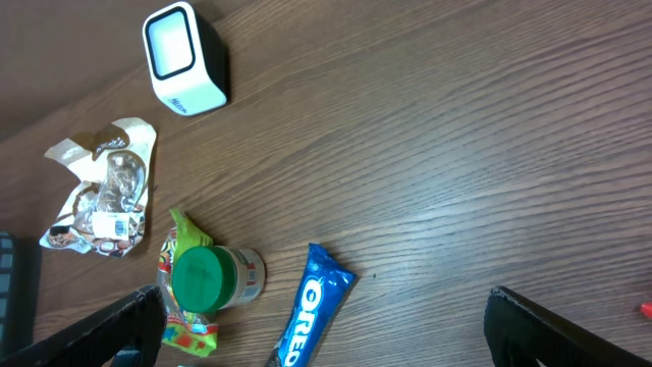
Tell me how far into the scene the spot at pixel (543, 239) sits, measured from the camera. Report lengths in m.
about 0.299m
How much is the distance from the spot at pixel (31, 63) to the spot at pixel (543, 239)? Report lengths in m.
about 0.768m
Distance from the spot at pixel (315, 222) to the spot at pixel (349, 296)? Report lengths in m.
about 0.090m
For this image, is the spot at pixel (31, 63) less than 1.2m away from the camera? Answer yes or no.
yes
Which would the camera see as farther away: the spot at pixel (63, 82) or the spot at pixel (349, 296)?
the spot at pixel (63, 82)
Which sits closer to the camera, the spot at pixel (315, 222) or the spot at pixel (506, 169), in this frame?
the spot at pixel (506, 169)
distance camera the spot at pixel (594, 69)
Report lengths in m.
about 0.311m
